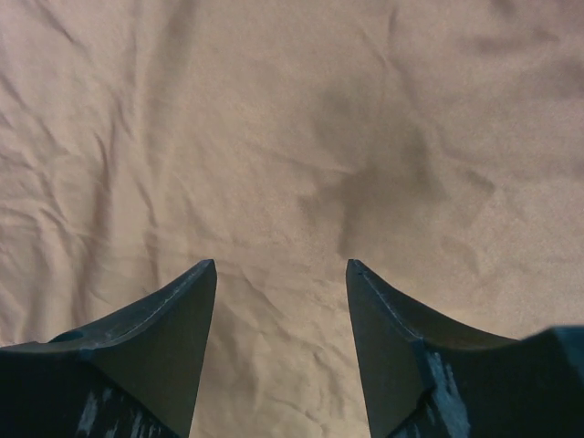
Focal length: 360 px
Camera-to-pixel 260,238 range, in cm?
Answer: Estimated at 22cm.
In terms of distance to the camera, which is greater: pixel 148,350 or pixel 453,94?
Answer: Pixel 453,94 sits farther back.
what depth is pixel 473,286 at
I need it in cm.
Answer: Around 20cm.
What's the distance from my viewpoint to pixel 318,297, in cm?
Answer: Around 22cm.
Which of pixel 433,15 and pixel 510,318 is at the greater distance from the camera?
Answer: Pixel 510,318.
